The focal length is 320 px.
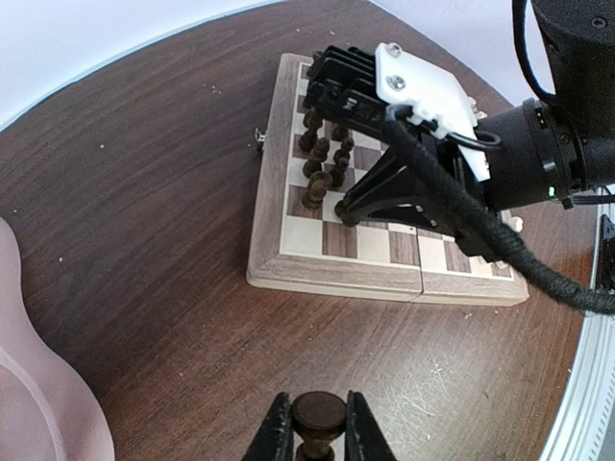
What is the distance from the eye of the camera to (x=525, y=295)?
0.961 feet

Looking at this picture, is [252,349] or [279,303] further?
[279,303]

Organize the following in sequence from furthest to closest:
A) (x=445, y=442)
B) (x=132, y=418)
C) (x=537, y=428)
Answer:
(x=537, y=428)
(x=445, y=442)
(x=132, y=418)

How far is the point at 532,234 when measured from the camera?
0.370m

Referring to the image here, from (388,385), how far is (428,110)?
21.3 cm

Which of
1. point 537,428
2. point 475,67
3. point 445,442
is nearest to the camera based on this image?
point 445,442

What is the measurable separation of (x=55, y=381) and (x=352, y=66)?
27.9cm

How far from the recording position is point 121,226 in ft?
0.798

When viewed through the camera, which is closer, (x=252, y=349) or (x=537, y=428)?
(x=252, y=349)

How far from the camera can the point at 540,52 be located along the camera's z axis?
17.75 inches

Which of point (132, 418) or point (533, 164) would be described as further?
point (132, 418)

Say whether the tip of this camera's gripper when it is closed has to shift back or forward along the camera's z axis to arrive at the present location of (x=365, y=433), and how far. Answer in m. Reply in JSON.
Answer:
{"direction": "back", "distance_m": 0.025}

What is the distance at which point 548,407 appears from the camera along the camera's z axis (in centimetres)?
26.8

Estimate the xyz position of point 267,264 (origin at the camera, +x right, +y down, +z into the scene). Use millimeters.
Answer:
(-36, 19, 238)

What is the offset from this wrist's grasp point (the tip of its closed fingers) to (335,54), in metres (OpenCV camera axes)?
(0.007, -0.130, 0.027)

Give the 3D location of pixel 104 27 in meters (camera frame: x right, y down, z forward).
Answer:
(-0.277, -0.276, 0.296)

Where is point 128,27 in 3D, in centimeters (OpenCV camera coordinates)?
(-25.8, -29.0, 32.5)

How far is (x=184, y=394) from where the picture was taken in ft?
0.671

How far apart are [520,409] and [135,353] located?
0.364m

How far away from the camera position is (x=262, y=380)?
8.80 inches

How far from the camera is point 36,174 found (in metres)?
0.237

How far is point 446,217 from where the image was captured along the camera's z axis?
0.177 metres

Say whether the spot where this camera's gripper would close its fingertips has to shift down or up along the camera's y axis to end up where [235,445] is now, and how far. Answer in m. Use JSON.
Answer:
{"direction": "down", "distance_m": 0.096}

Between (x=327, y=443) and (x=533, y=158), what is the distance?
0.155m

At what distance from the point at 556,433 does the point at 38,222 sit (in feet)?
1.917

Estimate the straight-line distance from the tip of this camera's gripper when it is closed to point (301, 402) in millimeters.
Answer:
11

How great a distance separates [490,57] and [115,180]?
0.701 meters
